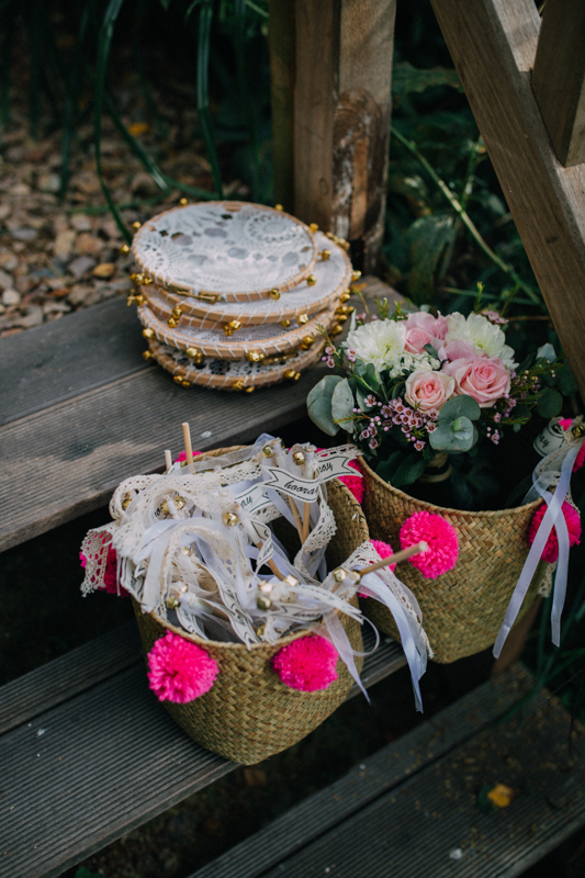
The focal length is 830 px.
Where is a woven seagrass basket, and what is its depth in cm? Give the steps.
Location: (251, 676)
Edges: (214, 751), (359, 507)
Size in pixels = √((359 − 214)² + (751 − 507)²) = 284 px
Real size ≈ 26.1 cm
Distance from the camera = focal length × real size / size in pixels = 830 × 26.1 / 284 = 76.3 cm
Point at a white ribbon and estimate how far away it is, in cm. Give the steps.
Location: (539, 547)
Edges: (497, 656), (570, 446)
Size in pixels = √((570 − 497)² + (656 − 446)²) = 222 px
Real size ≈ 21.3 cm
Distance from the camera = focal length × real size / size in pixels = 830 × 21.3 / 222 = 79.6 cm
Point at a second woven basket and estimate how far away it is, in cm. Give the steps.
Location: (472, 576)
Edges: (360, 460), (503, 620)
Size in pixels = √((503 − 360)² + (620 − 460)²) = 215 px
Real size ≈ 21.4 cm
Distance from the camera = focal length × real size / size in pixels = 830 × 21.4 / 215 = 82.6 cm
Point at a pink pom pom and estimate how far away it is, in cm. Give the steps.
Location: (180, 670)
Edges: (152, 649), (209, 689)
Size in pixels = √((209 − 152)² + (689 − 649)²) = 70 px
Real size ≈ 5.9 cm
Distance from the camera = focal length × real size / size in pixels = 830 × 5.9 / 70 = 70.0 cm
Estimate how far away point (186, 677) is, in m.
0.690
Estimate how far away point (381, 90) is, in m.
1.019
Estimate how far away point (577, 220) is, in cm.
75.4
